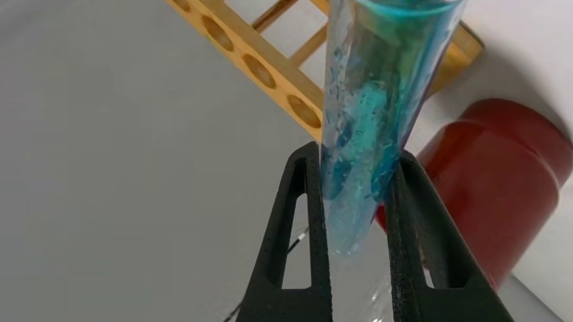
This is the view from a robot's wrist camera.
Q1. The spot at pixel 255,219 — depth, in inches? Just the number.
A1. 16.2

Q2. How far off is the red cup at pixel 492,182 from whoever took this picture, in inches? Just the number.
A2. 8.1

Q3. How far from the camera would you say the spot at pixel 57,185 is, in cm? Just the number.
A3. 39.9

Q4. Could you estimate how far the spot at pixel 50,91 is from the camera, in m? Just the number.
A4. 0.412

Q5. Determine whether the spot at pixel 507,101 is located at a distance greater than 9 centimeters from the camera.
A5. Yes

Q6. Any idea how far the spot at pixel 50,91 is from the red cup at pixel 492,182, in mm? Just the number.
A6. 390

